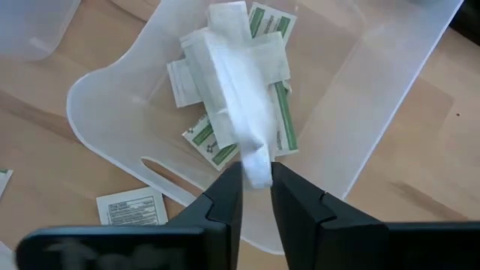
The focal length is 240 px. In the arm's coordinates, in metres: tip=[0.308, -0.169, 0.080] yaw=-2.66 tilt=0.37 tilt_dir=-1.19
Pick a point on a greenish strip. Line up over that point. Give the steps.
Greenish strip: pixel (279, 85)
Spot straight below the gripper: (247, 156)
Gap right in the picture ≈ 0.022 m
Gap up in the picture ≈ 0.055 m
Picture right, in the arm's axes = (cos(yaw), sin(yaw)) = (cos(-2.66), sin(-2.66)) = (-0.886, -0.463)
Picture up, in the arm's axes = (-sin(yaw), cos(yaw)) = (0.463, -0.886)
Move = gap right × picture right + gap up × picture up = 0.022 × (-0.886, -0.463) + 0.055 × (0.463, -0.886) = (0.006, -0.059) m
Target = tip + move = (0.308, -0.169) + (0.006, -0.059) = (0.314, -0.228) m
Length of the move = √(0.006² + (-0.059)²) = 0.059 m
Lined up to begin with (within 0.02 m)? 0.059 ≥ 0.02, so no
